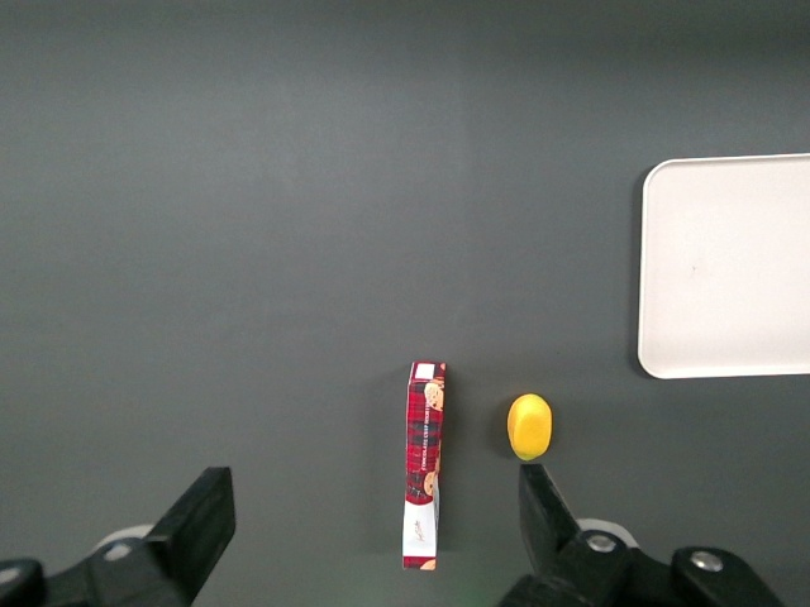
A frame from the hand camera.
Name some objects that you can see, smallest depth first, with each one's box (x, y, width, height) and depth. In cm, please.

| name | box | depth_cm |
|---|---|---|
| red plaid box | [402, 362, 44, 208] | 54.6 |
| yellow lemon | [508, 393, 44, 67] | 58.7 |
| white tray | [638, 154, 172, 224] | 59.7 |

